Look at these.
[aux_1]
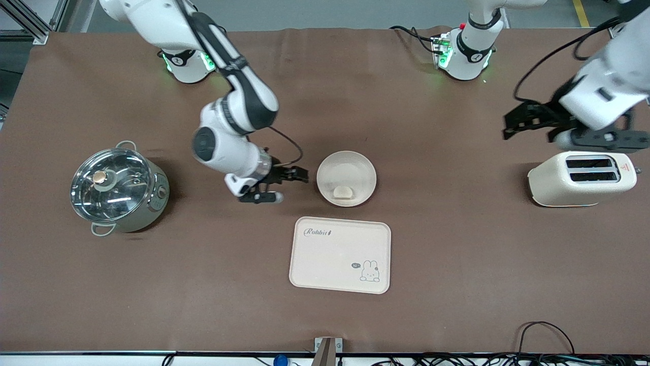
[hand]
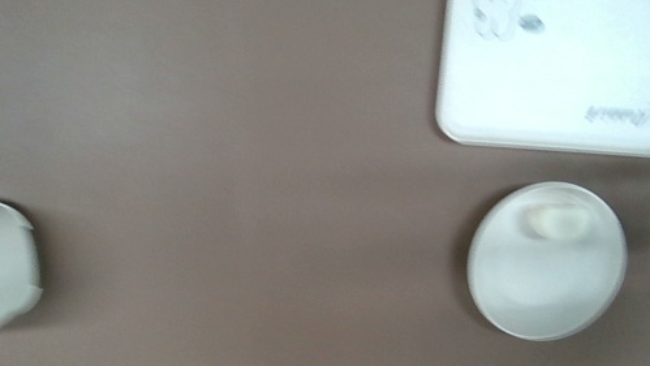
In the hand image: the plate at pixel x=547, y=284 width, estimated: 201 millimetres
